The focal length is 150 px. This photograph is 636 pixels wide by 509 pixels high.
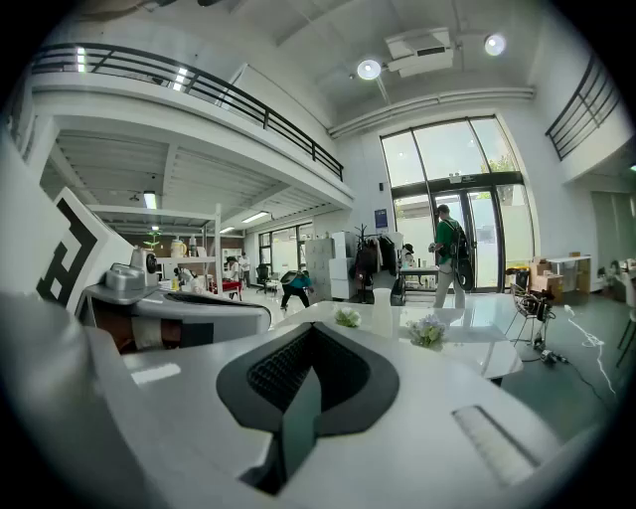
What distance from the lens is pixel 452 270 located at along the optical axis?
1.828m

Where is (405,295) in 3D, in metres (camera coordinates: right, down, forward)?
(2.092, 1.072, 3.082)

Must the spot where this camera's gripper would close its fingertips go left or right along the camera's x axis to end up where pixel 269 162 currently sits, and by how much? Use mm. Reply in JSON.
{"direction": "left", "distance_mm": 621}

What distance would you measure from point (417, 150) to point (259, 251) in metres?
6.078

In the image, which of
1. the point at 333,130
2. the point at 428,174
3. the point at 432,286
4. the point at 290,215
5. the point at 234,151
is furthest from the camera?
the point at 290,215

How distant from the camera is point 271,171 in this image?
6.564ft

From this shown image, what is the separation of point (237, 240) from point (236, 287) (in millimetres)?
2675

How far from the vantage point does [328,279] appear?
3.847 meters

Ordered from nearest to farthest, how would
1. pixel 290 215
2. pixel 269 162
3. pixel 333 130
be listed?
pixel 269 162 < pixel 333 130 < pixel 290 215

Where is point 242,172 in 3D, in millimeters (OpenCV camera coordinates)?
(-1251, -1332, 2293)

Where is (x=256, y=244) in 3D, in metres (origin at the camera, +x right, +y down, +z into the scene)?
(-2.255, -0.206, 5.584)

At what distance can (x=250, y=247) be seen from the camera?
5572 millimetres

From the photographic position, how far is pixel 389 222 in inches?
132.91

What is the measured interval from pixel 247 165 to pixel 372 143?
3.569 meters

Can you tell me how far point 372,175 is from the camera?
3.601 meters

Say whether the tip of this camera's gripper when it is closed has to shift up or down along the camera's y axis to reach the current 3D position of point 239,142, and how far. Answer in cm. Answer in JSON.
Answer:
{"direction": "up", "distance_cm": 135.7}

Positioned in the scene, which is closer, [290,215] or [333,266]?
[333,266]

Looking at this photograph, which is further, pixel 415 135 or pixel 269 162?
pixel 415 135

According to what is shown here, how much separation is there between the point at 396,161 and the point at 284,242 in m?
4.515

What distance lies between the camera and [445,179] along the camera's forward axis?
268.0cm

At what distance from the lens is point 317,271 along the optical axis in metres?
4.056

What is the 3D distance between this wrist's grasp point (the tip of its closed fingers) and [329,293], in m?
3.871

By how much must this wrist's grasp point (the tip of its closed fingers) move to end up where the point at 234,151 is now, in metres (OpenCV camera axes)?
(-0.946, -1.202, 1.349)

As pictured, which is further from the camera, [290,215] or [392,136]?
[290,215]

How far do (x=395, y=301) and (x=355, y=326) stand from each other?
2.703 m

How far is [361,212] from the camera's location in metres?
3.799

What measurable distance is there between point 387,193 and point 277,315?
12.948ft
